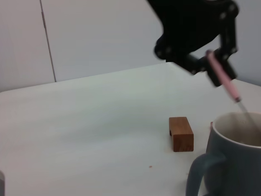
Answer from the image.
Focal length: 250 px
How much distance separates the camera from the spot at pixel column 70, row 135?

0.445 m from the camera.

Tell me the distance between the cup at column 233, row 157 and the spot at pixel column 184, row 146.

Around 0.145 m.

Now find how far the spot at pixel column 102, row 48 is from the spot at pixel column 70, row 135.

Around 0.417 m, point to point.

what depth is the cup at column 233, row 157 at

It's about 0.227 m away.

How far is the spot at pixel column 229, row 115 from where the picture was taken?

It's about 0.278 m away.

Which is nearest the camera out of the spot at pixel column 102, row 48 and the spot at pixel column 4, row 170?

It's the spot at pixel column 4, row 170.

